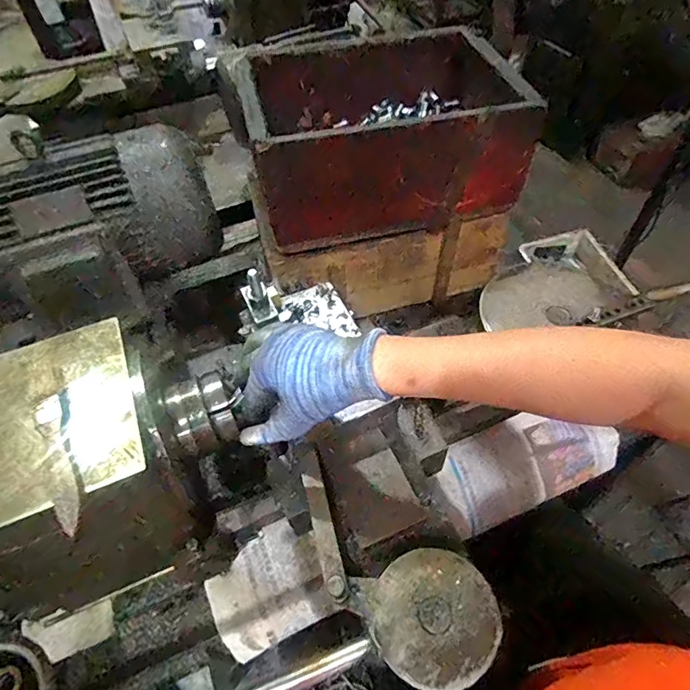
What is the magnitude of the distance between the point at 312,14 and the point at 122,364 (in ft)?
3.392

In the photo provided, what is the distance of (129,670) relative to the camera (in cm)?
53.1

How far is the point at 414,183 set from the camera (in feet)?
2.010

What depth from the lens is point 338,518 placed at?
17.68 inches

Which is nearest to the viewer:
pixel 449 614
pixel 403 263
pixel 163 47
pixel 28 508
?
pixel 28 508

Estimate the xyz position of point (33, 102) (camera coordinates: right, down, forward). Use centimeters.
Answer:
(-69.3, -54.0, 107.1)

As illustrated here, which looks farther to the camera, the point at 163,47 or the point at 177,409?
the point at 163,47

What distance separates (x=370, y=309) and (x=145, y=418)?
1.446 ft

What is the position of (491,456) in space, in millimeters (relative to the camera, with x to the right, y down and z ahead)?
(184, 140, 602)

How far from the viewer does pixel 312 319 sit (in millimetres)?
547

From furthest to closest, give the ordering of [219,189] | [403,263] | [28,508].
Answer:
[219,189], [403,263], [28,508]

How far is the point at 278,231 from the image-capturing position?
62.2 cm

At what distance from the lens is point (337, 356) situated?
1.219 ft

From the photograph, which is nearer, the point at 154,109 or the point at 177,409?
the point at 177,409

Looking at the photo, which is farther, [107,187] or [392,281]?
[392,281]

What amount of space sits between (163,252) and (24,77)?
81.3 cm

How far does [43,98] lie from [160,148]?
28.04 inches

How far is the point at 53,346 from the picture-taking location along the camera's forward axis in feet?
1.335

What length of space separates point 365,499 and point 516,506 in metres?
0.248

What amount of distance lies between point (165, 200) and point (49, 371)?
0.312 m

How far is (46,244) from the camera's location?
544 mm

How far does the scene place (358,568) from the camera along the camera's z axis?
422 mm

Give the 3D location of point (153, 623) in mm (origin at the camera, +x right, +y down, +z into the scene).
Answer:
(-219, 318, 550)
